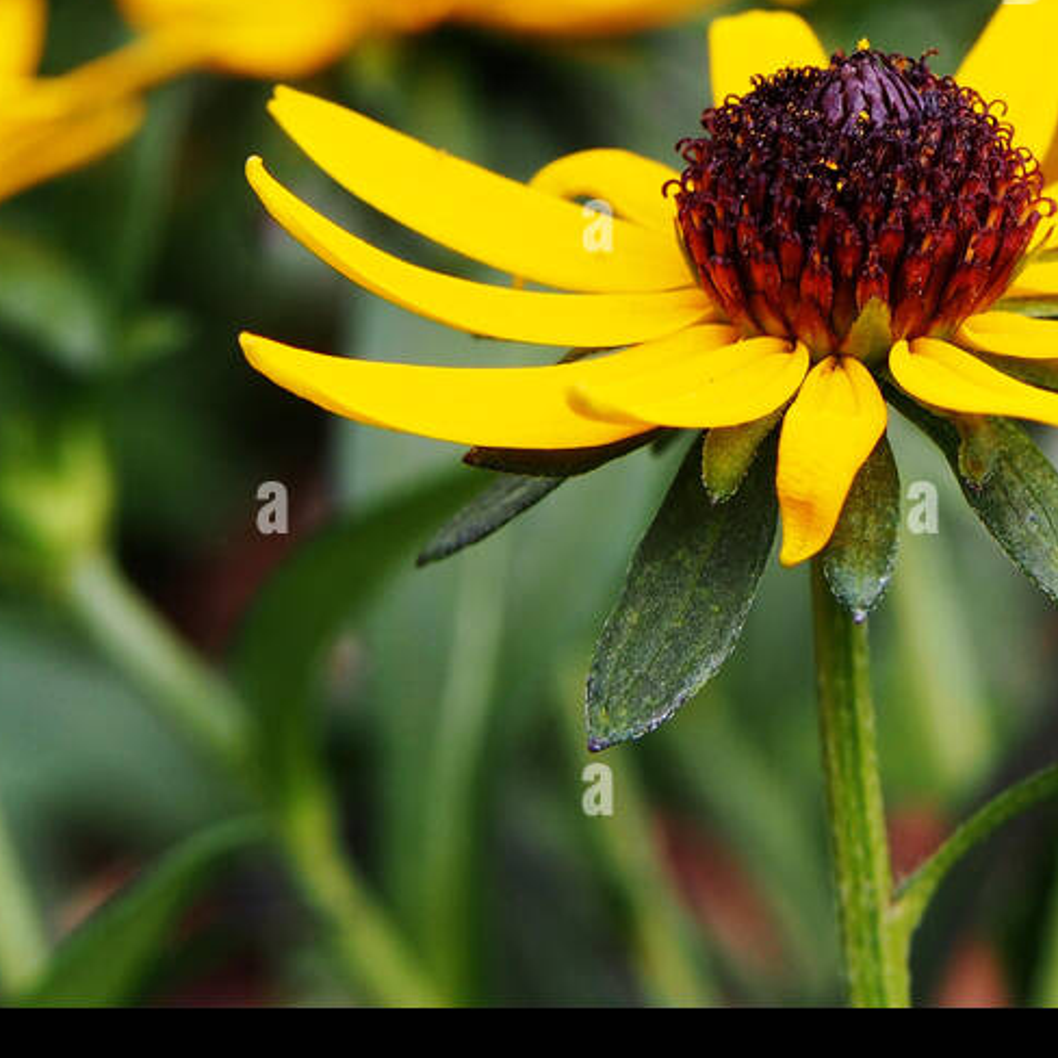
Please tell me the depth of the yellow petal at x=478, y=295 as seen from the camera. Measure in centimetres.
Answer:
18.5
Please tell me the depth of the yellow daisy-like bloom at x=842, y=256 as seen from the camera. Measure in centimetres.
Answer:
18.7
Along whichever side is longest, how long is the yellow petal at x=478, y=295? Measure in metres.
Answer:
0.022
